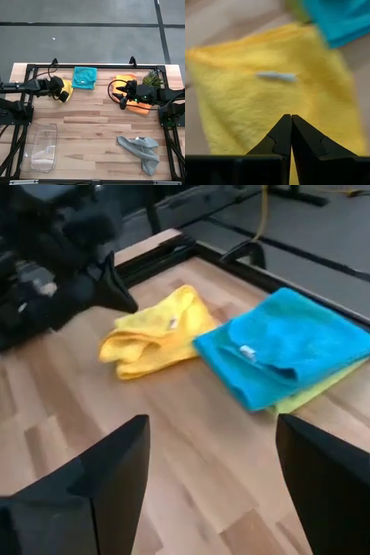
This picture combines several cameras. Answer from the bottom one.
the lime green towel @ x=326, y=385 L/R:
Right
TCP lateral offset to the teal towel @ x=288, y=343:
10.8 centimetres to the right
